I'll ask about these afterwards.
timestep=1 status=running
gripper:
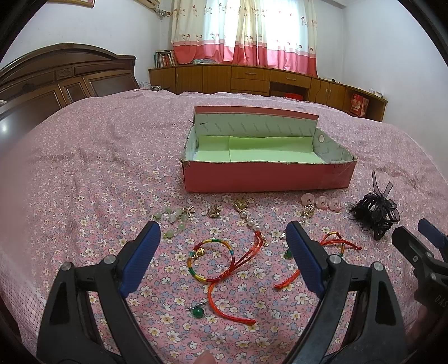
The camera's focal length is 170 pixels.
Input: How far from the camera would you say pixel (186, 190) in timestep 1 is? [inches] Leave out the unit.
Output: 9.3
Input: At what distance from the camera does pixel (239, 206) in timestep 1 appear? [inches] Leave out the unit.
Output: 8.6
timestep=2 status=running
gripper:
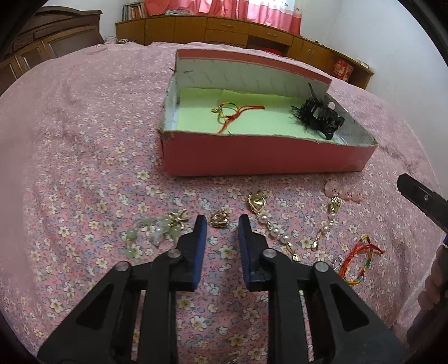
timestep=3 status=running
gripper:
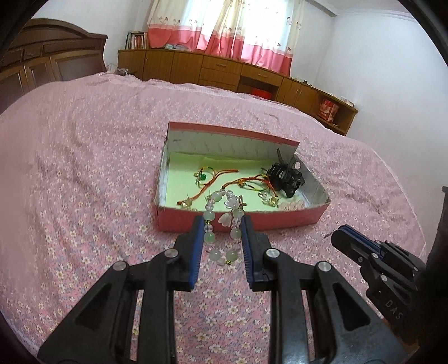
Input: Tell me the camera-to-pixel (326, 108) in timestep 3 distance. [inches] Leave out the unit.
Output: 70.3
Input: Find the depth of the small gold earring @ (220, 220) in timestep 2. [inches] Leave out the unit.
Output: 5.2
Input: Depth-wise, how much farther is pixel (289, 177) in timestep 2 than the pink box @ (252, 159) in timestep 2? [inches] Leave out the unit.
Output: 1.1
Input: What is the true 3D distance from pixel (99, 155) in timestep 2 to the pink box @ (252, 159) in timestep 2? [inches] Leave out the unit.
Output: 6.1
